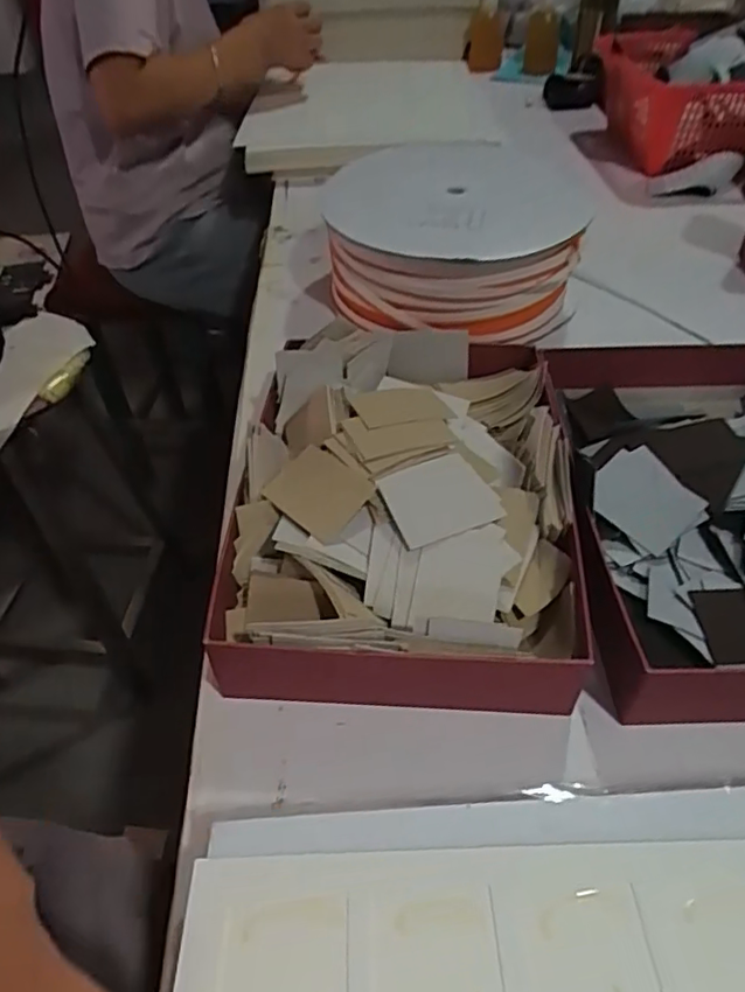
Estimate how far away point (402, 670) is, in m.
0.435
